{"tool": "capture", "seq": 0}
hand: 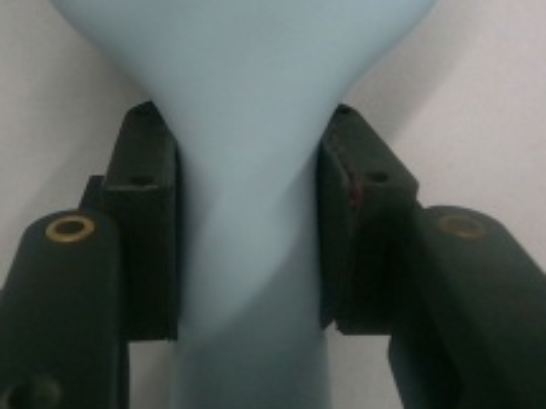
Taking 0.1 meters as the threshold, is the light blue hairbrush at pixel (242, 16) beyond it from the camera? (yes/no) no
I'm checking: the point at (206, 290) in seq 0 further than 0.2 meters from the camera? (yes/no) no
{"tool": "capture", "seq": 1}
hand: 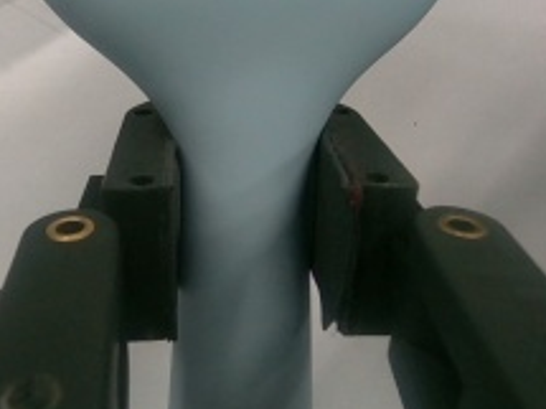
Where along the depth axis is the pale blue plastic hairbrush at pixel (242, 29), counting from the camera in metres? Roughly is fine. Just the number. 0.08
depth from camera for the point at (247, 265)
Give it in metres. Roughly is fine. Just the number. 0.10
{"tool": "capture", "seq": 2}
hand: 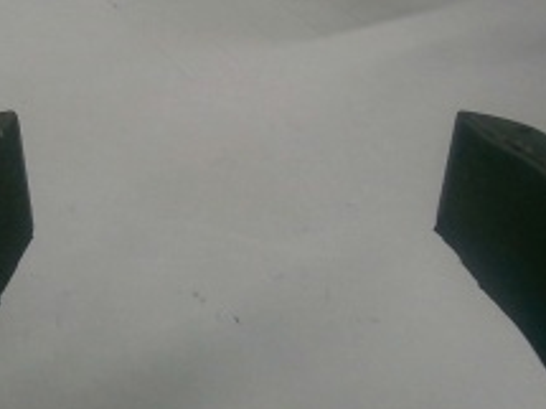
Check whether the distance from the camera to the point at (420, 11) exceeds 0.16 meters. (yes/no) yes
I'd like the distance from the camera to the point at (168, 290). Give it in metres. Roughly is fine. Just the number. 0.17
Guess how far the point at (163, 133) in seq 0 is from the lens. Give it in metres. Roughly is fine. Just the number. 0.09
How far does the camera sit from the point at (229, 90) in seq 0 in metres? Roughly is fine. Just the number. 0.08
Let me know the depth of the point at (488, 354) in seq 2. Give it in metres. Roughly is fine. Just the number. 0.18
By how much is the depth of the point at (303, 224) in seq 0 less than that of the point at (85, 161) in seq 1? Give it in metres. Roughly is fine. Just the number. 0.12
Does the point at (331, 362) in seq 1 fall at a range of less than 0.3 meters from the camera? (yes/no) yes
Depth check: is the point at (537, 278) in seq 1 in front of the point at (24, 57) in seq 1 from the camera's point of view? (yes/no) yes
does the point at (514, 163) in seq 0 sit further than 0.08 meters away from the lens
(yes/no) yes
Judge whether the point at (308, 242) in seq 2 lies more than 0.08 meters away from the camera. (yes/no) yes
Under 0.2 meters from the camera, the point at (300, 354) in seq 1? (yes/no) yes
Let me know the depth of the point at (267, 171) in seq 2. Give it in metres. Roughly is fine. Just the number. 0.22
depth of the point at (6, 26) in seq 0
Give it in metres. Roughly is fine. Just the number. 0.10
